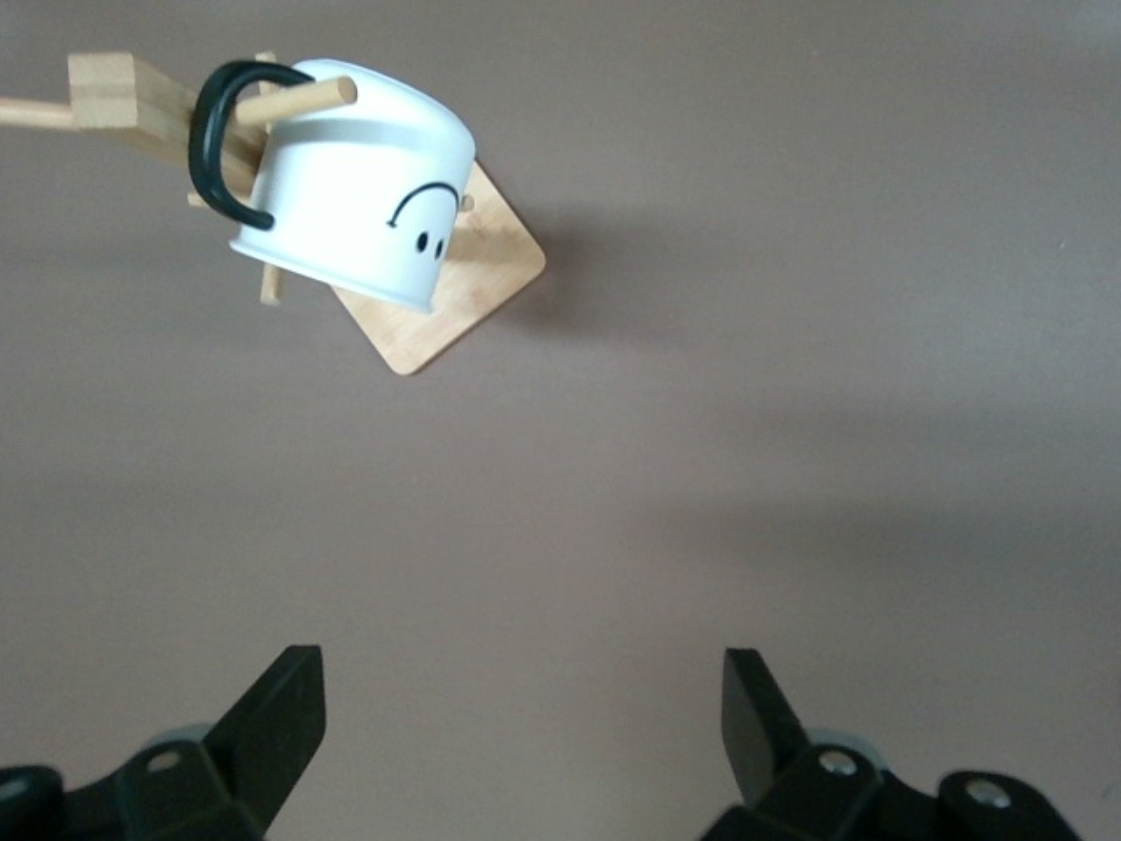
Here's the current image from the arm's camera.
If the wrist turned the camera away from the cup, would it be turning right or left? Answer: Right
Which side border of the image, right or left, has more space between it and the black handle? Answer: Right
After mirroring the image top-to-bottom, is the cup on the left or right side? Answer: Left
